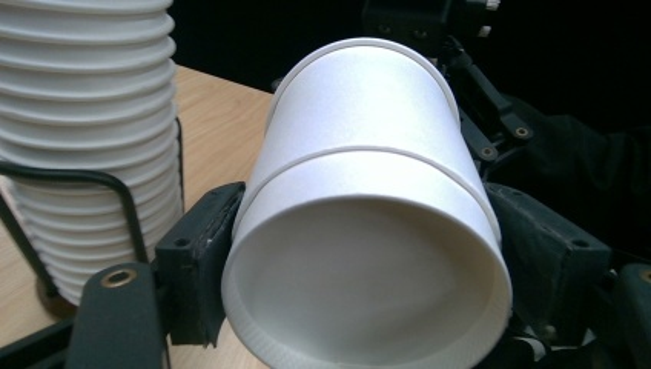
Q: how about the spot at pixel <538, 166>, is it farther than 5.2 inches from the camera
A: yes
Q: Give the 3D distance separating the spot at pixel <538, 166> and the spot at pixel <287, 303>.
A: The segment joining the spot at pixel <538, 166> and the spot at pixel <287, 303> has a length of 11.8 inches.
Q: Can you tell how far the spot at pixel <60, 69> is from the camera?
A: The image puts the spot at pixel <60, 69> at a depth of 5.3 inches.
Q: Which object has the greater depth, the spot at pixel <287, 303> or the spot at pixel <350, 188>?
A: Between the spot at pixel <287, 303> and the spot at pixel <350, 188>, the object deeper in the scene is the spot at pixel <287, 303>.
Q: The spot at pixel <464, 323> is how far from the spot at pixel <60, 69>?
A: As the crow flies, the spot at pixel <60, 69> to the spot at pixel <464, 323> is 6.8 inches.
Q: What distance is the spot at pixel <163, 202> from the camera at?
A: From the viewpoint of this photo, the spot at pixel <163, 202> is 8.1 inches away.
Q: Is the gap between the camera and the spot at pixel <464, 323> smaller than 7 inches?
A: yes
